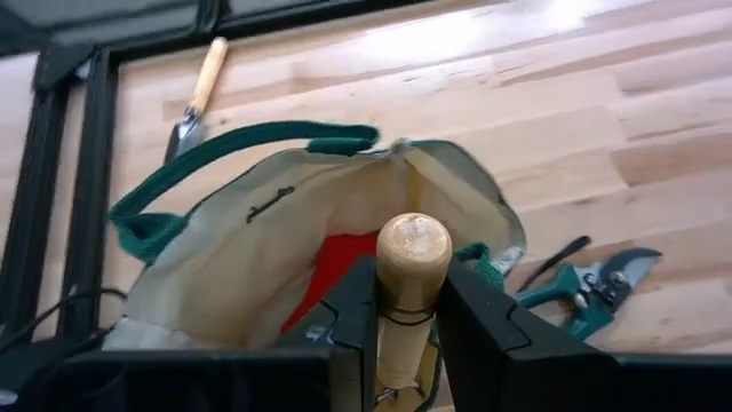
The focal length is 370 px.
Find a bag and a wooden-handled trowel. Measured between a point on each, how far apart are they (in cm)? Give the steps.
Bag: at (230, 255), depth ≈ 19.6 cm
Wooden-handled trowel: at (187, 135), depth ≈ 36.7 cm
Difference in the image plane ≈ 14.5 cm
Depth difference = 36.7 - 19.6 = 17.1 cm
Total distance = √(difference in the image plane² + depth difference²) = √(14.5² + 17.1²) = 22.4 cm
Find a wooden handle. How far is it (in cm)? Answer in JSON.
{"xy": [220, 46], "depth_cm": 40.3}
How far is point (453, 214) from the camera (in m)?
0.20
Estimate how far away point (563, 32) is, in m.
0.40
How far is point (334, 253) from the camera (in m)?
0.25
